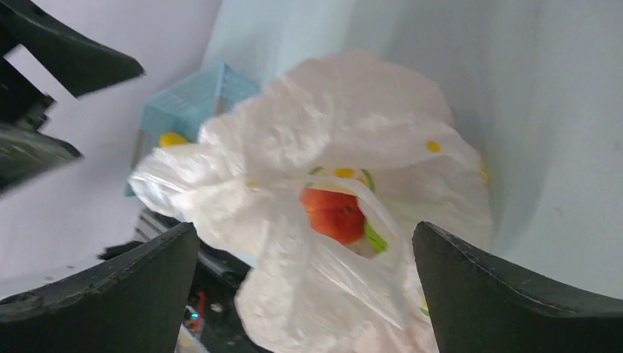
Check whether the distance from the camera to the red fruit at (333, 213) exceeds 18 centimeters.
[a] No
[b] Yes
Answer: b
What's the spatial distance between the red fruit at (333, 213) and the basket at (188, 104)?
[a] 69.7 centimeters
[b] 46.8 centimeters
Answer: b
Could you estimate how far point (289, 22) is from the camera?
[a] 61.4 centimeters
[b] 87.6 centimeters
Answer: a
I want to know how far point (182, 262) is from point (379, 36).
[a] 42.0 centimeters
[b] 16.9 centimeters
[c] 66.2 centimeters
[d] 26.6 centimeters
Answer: a
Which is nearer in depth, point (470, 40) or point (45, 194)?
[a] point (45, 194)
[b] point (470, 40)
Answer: b
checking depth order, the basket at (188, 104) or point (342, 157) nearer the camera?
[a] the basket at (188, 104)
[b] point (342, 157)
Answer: b
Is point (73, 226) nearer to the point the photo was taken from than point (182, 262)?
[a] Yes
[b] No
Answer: b
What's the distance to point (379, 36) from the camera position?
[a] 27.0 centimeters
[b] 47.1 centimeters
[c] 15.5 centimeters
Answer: b
